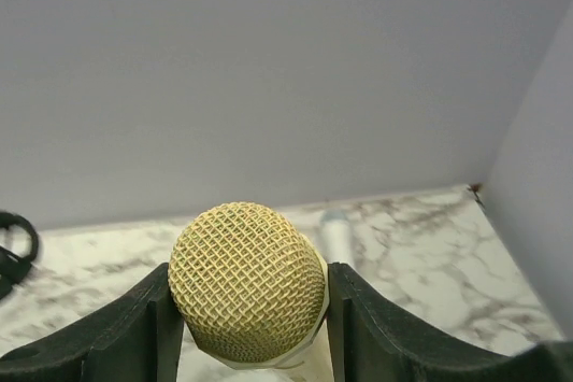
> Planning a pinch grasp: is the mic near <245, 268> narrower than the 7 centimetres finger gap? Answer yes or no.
Yes.
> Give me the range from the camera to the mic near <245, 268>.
11.8 centimetres.
